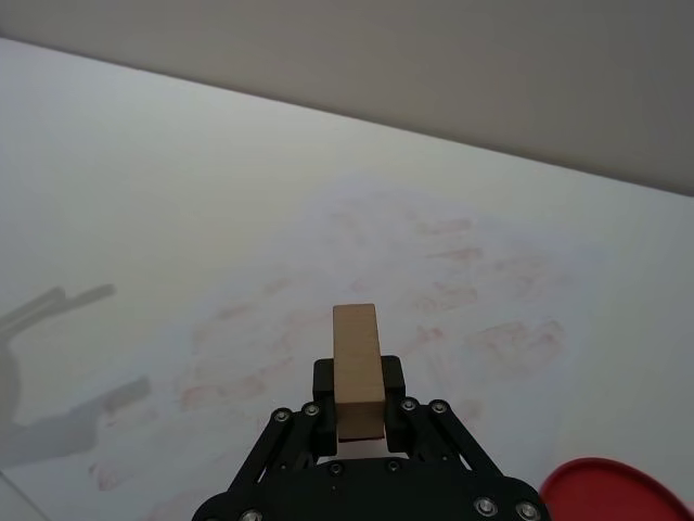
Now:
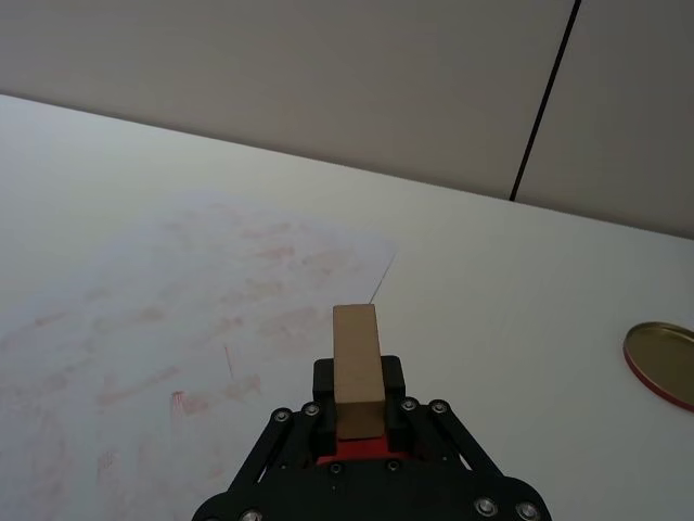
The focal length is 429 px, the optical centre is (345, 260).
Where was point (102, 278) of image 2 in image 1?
[279, 269]
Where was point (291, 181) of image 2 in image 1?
[460, 172]
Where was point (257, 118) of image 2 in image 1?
[418, 101]
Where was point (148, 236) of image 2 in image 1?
[317, 225]
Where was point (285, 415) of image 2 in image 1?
on the gripper
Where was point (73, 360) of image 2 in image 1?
[266, 361]
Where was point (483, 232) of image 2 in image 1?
out of view
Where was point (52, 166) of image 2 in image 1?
[209, 146]
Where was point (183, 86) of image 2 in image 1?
[340, 65]
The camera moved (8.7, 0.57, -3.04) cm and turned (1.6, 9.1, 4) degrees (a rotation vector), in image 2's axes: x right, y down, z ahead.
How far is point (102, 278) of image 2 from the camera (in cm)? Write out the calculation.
Match in image 1: (279, 269)
Lens distortion: small
With the camera's turn undone = (279, 269) rotated by (-1.6, -9.1, -4) degrees = (208, 289)
Disparity in x = 208 - 102 = 106 px
Pixels from centre = 208 - 345 = -137 px
Depth = (focal length * move right - pixels from centre * move ahead) / disparity = (429 * 8.7 - (-137) * (-3.04)) / 106 = (3732.3 - 416.48) / 106 = 3315.82 / 106 = 31.3 cm
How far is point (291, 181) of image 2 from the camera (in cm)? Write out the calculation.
Match in image 1: (460, 172)
Lens distortion: small
With the camera's turn undone = (460, 172) rotated by (-1.6, -9.1, -4) degrees = (383, 181)
Disparity in x = 383 - 291 = 92 px
Pixels from centre = 383 - 345 = 38 px
Depth = (focal length * move right - pixels from centre * move ahead) / disparity = (429 * 8.7 - 38 * (-3.04)) / 92 = (3732.3 - (-115.52)) / 92 = 3847.82 / 92 = 41.8 cm
